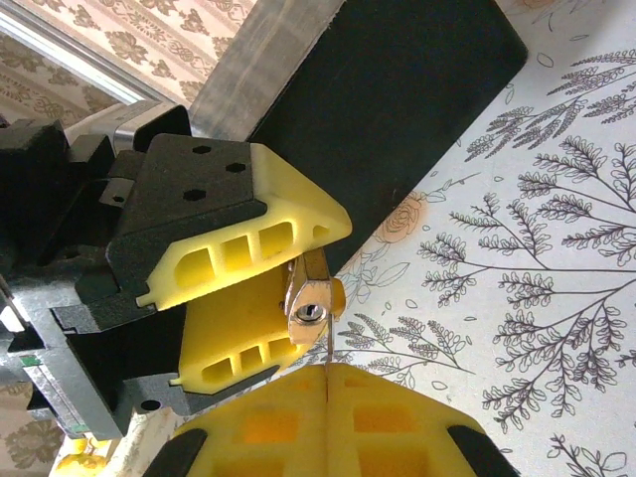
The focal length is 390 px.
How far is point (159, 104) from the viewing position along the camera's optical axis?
0.177 m

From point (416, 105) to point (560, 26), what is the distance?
72 mm

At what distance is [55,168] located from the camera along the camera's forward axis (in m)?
0.101

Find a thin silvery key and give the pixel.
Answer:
(329,351)

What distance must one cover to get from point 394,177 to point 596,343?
0.360 feet

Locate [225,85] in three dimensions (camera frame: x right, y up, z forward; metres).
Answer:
(-0.060, 0.095, 0.242)

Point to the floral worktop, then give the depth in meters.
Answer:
[556, 328], 0.122 meters

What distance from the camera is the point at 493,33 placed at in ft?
0.547

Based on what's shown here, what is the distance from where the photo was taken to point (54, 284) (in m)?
0.084

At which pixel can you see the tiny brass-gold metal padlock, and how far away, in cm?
[311, 310], 12.1 cm

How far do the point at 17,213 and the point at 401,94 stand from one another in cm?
14.4

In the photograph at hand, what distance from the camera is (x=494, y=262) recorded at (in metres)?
0.148

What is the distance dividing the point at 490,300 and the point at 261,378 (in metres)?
0.088

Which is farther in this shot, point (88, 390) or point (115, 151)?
point (115, 151)

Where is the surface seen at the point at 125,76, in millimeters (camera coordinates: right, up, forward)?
(-368, 306, 724)

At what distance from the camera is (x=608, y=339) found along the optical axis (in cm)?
11.0

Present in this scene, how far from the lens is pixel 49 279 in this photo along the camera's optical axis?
0.083 metres

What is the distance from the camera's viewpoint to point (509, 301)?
137mm

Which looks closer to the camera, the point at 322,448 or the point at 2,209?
the point at 322,448

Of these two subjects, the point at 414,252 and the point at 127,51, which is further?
the point at 127,51
